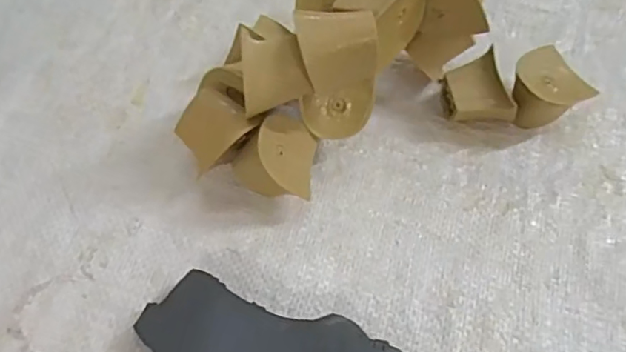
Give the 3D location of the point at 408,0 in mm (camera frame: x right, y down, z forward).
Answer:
(53, -98, 322)

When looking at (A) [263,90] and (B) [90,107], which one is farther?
(B) [90,107]

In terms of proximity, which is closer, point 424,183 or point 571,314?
point 571,314

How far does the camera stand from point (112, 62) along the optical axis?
391mm

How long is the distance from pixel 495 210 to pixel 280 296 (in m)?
0.14

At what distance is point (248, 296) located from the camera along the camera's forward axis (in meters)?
0.32

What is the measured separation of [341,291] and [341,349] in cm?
4.3

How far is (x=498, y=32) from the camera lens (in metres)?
0.42

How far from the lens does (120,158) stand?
1.169ft

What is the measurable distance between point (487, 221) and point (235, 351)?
0.556ft

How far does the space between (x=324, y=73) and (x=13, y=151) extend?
20.8 centimetres

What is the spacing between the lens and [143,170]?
13.92 inches

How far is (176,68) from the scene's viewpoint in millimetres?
395

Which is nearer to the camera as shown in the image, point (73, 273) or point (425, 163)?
point (73, 273)

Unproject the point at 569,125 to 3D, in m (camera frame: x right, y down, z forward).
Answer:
(0.167, -0.033, 0.386)

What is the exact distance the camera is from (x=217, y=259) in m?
0.33

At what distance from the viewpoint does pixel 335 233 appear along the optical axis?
341 mm

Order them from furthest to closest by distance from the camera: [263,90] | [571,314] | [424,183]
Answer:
[424,183], [571,314], [263,90]

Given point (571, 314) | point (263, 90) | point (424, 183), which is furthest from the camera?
point (424, 183)

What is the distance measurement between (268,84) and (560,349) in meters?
0.21

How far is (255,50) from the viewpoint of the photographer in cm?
28.7

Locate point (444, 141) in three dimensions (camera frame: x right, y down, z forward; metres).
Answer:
(0.085, -0.022, 0.377)

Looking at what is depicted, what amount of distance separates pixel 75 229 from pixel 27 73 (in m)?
0.13
